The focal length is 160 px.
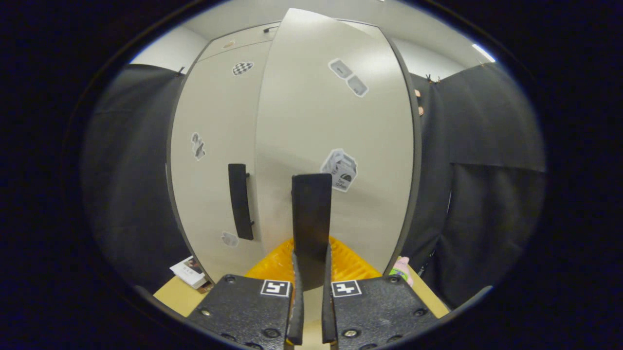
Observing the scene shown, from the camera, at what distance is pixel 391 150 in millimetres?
229

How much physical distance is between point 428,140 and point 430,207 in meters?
0.50

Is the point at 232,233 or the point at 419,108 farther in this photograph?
the point at 419,108

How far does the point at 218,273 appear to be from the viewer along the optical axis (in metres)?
0.30

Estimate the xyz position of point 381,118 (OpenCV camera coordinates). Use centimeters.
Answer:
(11.0, -10.9, 21.5)

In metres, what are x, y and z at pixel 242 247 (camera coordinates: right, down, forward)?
(-0.147, 0.164, 0.273)

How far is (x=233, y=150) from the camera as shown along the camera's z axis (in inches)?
9.41

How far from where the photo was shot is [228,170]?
0.798 ft

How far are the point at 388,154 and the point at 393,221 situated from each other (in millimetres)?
144

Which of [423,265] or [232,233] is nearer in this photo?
[232,233]

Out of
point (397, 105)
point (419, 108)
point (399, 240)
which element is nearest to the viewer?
point (397, 105)

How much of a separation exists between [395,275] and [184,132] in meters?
0.41

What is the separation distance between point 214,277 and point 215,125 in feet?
1.55

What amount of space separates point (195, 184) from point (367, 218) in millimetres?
339

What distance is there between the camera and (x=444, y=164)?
761mm

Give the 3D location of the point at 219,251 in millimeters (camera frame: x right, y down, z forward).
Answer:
(-217, 192, 280)

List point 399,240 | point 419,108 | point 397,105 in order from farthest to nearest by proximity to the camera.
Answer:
point 419,108, point 399,240, point 397,105

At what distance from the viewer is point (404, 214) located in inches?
10.06

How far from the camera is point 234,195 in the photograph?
22.9 cm

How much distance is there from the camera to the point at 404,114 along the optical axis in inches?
8.52

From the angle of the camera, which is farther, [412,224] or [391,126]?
[412,224]

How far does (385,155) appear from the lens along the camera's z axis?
0.23 meters

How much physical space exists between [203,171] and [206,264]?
1.002ft
